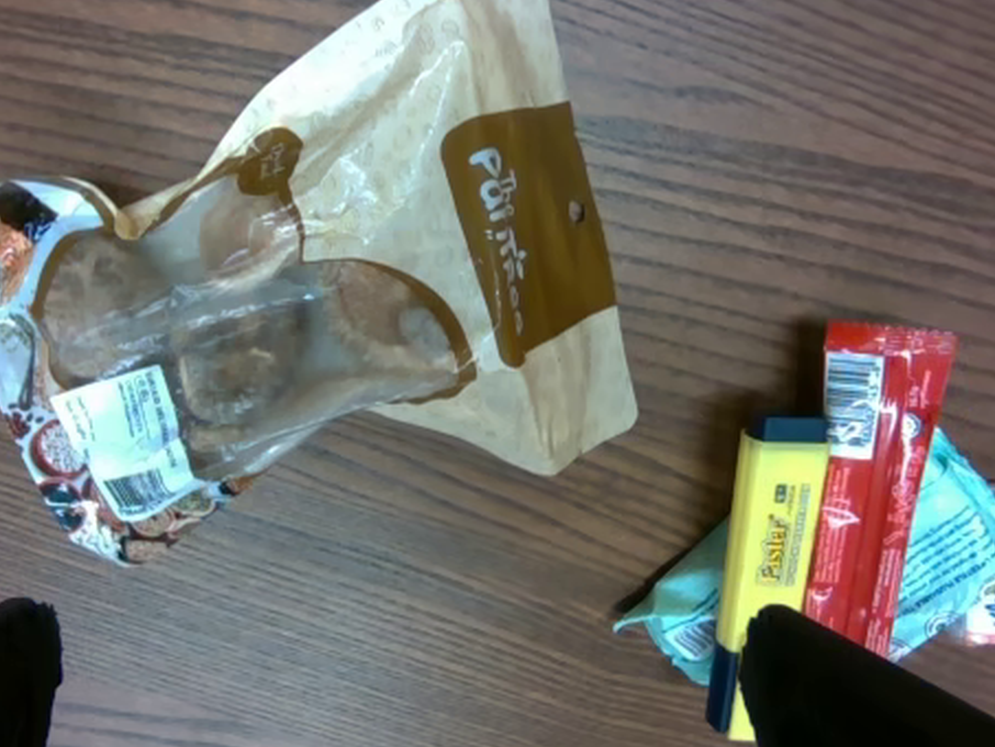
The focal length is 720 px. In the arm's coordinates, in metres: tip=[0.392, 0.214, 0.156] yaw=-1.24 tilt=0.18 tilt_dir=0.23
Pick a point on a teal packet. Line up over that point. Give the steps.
Teal packet: pixel (960, 559)
Spot straight below the gripper: (398, 385)
Gap right in the image ~ 0.180 m
Gap up in the image ~ -0.055 m
Image right, in the arm's axes = (cos(yaw), sin(yaw)) = (cos(-1.24), sin(-1.24)) = (0.325, -0.946)
Image up, in the arm's axes = (-sin(yaw), cos(yaw)) = (0.946, 0.325)
Move = gap right * image right + gap up * image up = 0.180 * (0.325, -0.946) + (-0.055) * (0.946, 0.325) = (0.006, -0.188) m
New position = tip + move = (0.392, 0.214) + (0.006, -0.188) = (0.398, 0.026) m
Length of the move = sqrt(0.006**2 + (-0.188)**2) = 0.188 m
Lined up before the move (within 0.02 m)? 0.188 >= 0.02, so no
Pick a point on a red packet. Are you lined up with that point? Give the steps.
Red packet: pixel (886, 359)
Spot straight below the gripper: (398, 385)
Gap right in the image ~ 0.148 m
Gap up in the image ~ 0.009 m
Image right, in the arm's axes = (cos(yaw), sin(yaw)) = (cos(-1.24), sin(-1.24)) = (0.325, -0.946)
Image up, in the arm's axes = (-sin(yaw), cos(yaw)) = (0.946, 0.325)
Move = gap right * image right + gap up * image up = 0.148 * (0.325, -0.946) + 0.009 * (0.946, 0.325) = (0.057, -0.137) m
New position = tip + move = (0.392, 0.214) + (0.057, -0.137) = (0.449, 0.077) m
Length of the move = sqrt(0.057**2 + (-0.137)**2) = 0.148 m
Lined up (within 0.02 m)? 0.148 >= 0.02, so no
